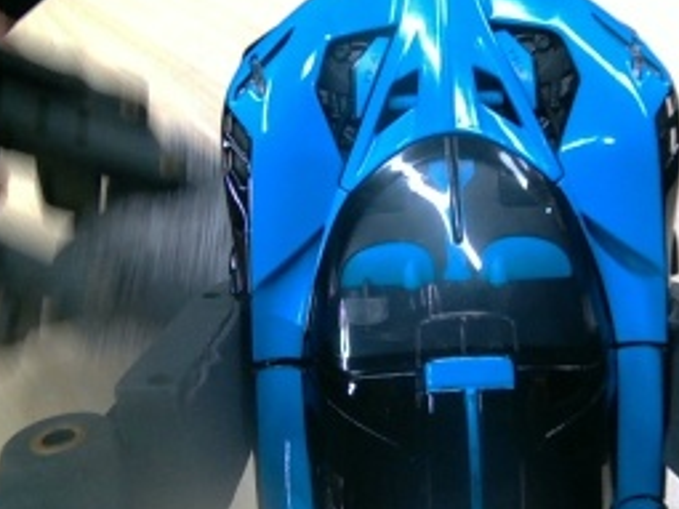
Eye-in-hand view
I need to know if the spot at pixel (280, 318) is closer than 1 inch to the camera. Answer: No.
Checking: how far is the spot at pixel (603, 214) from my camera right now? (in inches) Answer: 2.9 inches.
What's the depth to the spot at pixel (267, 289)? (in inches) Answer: 3.2 inches.
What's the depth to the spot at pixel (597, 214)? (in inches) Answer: 2.9 inches.
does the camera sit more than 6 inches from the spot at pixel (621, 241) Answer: No.
